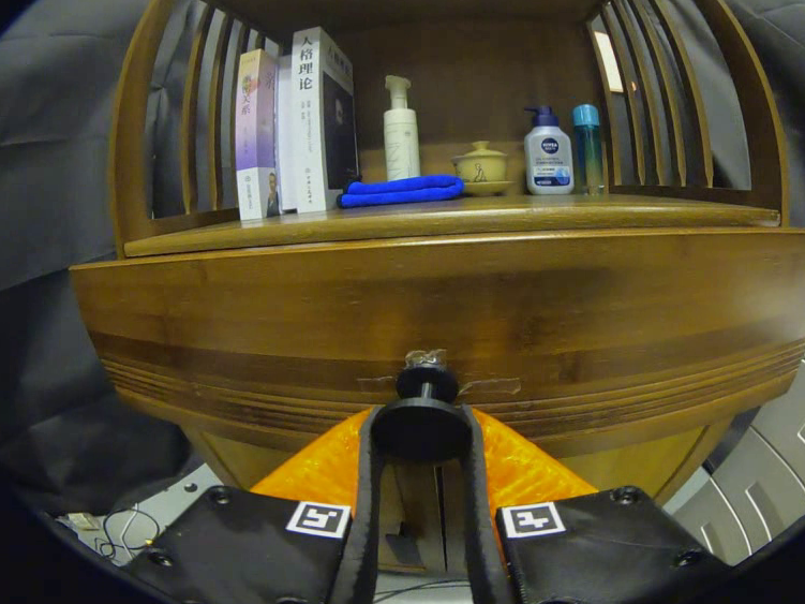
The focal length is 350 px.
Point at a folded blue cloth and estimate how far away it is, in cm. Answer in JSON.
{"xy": [401, 191], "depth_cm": 37.8}
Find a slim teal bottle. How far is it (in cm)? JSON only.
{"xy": [589, 147], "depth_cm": 41.1}
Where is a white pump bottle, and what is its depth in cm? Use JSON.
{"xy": [401, 131], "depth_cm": 41.4}
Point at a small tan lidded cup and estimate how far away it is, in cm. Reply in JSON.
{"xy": [481, 165], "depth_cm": 42.7}
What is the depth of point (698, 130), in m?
0.247
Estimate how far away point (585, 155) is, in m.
0.417
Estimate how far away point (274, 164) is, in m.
0.371
